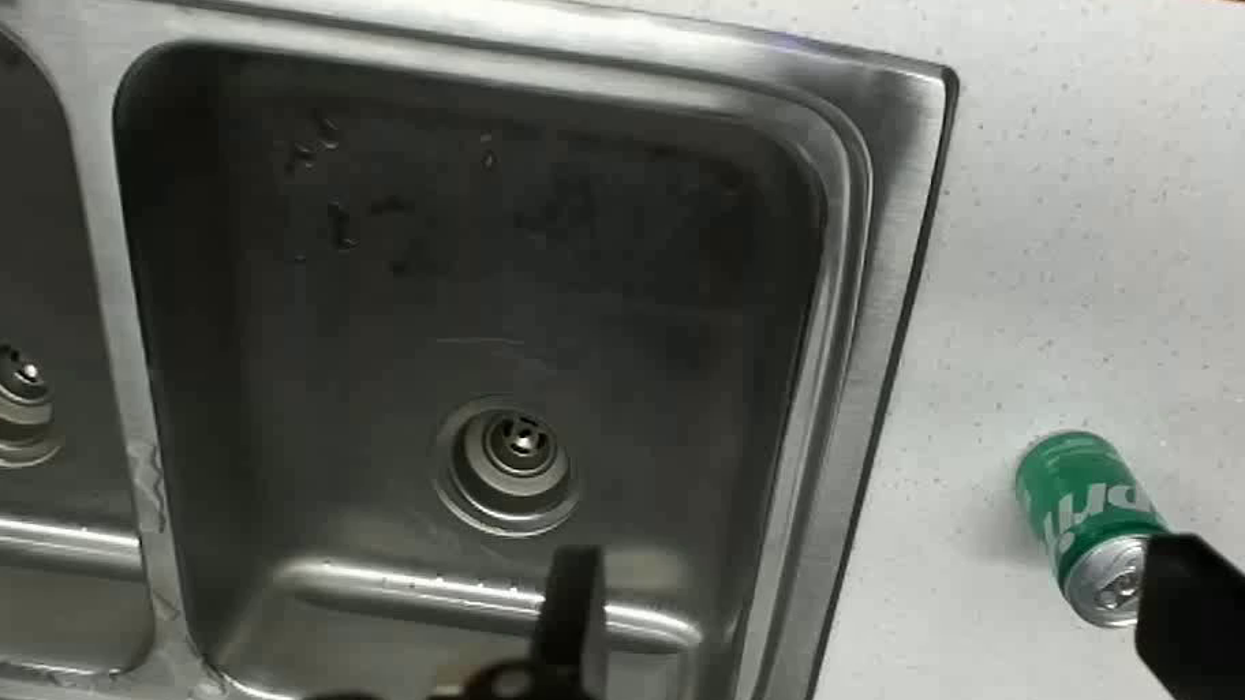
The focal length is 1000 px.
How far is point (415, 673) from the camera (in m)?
0.72
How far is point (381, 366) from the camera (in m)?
0.69
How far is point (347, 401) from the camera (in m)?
0.70
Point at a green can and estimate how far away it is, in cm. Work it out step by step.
Pixel: (1080, 494)
Opposite edges: (1044, 551), (1150, 500)
Apparent span = √((1150 − 1044)² + (551 − 500)²) = 118 px
Physical span ≈ 5.4 cm
Distance from the camera = focal length × physical span / apparent span = 1000 × 5.4 / 118 = 45.8 cm
